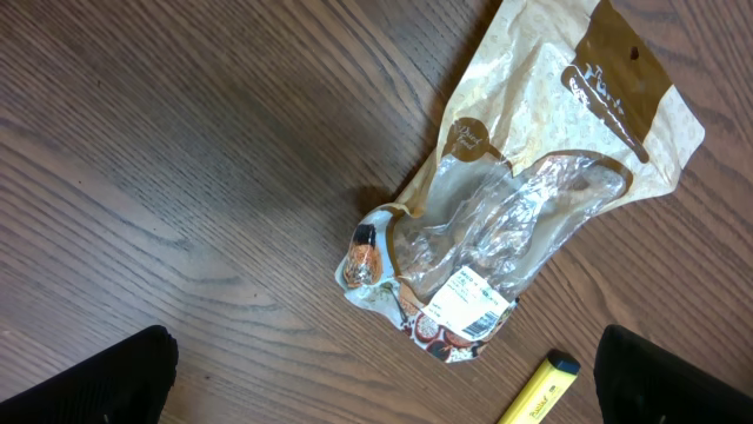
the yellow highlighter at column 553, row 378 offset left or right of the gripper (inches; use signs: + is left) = -5
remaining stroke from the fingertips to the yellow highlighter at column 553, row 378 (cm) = 13
